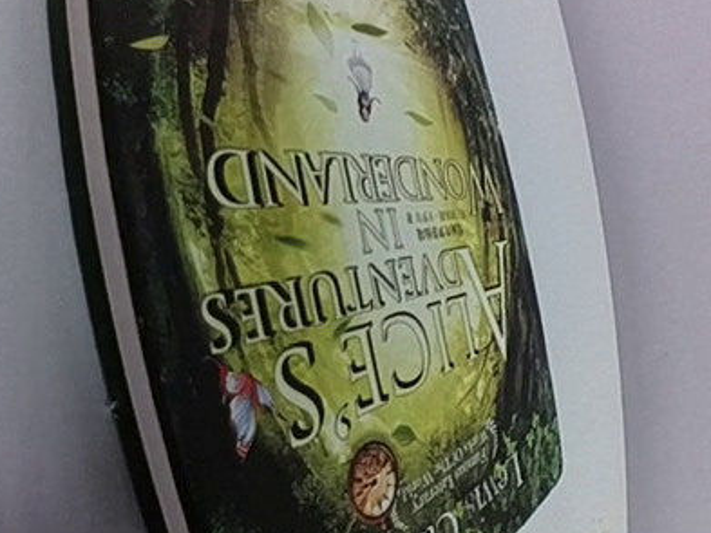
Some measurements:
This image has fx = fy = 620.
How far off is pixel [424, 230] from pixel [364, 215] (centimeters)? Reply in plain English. Measured point to point, pixel [364, 215] and pixel [424, 230] are 2.3 cm apart.
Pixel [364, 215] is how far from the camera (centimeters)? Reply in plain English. Measured from the camera, pixel [364, 215] is 13.5 cm away.
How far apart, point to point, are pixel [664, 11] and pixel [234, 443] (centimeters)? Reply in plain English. The distance separating pixel [664, 11] and pixel [234, 443] is roughly 38.0 cm.
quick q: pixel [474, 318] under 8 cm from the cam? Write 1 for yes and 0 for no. 0
